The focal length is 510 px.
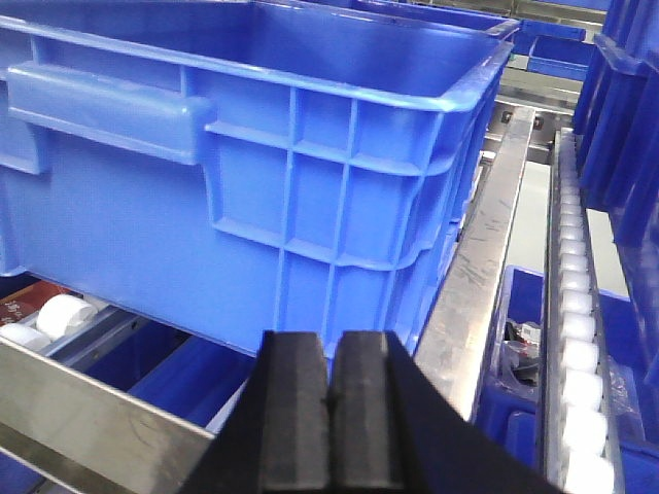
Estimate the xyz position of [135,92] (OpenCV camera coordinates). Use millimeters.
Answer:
(-84, -61, 225)

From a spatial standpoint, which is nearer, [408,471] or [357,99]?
[408,471]

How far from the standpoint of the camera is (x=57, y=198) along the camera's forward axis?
298 millimetres

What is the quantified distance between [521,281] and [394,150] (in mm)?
1145

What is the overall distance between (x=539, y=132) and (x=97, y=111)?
0.98 m

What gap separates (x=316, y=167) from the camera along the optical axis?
0.21 meters

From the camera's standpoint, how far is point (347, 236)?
0.728ft

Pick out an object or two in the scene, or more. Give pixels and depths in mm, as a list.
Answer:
- steel shelf beam (94,422): 257 mm
- roller track (571,341): 376 mm
- large blue box (248,175): 231 mm

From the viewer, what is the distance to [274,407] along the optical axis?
0.09 metres

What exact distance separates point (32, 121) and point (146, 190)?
0.06 m

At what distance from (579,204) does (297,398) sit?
614mm

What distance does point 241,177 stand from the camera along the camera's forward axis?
23.3cm

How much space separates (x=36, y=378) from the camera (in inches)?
10.40

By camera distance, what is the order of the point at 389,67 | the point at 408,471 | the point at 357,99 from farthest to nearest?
1. the point at 389,67
2. the point at 357,99
3. the point at 408,471

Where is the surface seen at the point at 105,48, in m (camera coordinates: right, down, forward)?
(-0.097, -0.080, 0.226)

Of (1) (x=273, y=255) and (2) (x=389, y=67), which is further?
(2) (x=389, y=67)

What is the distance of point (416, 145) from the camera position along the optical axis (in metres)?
0.20

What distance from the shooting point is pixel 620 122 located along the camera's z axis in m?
0.56
